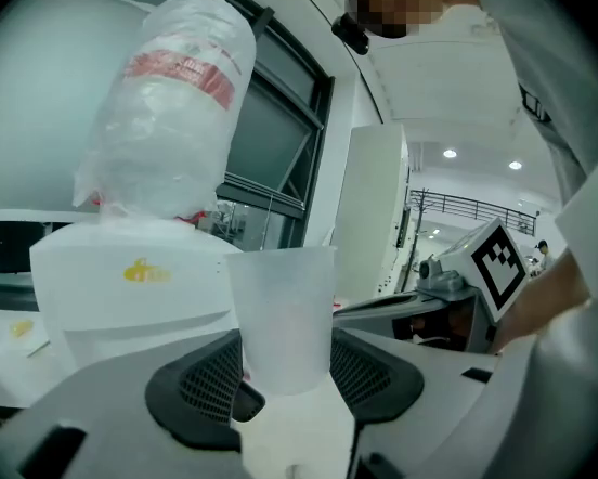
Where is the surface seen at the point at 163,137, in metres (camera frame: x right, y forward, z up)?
(-0.184, 0.164, 0.147)

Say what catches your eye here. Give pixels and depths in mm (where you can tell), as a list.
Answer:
- translucent plastic cup [283,316]: 71 mm
- dispenser [130,295]

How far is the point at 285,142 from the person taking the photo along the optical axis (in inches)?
51.77

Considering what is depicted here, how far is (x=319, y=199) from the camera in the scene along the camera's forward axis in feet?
4.54

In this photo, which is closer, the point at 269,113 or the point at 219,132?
the point at 219,132

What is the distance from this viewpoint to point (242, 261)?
0.07m

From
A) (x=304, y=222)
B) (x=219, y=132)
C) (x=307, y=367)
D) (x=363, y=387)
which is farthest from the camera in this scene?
(x=304, y=222)

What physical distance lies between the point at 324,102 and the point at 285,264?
6.466ft

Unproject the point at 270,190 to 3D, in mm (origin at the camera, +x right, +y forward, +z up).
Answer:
(-192, 1083, 338)

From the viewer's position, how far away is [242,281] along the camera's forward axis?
73 mm

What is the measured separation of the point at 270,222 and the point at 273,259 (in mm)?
1603

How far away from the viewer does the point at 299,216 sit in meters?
1.40

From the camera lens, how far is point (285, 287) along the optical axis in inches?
2.75

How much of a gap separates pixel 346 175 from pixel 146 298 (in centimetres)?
138.4

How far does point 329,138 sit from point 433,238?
754.7cm

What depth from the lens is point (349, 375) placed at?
6.8 cm

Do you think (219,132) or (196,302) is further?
(219,132)

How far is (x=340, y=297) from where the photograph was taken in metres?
1.17
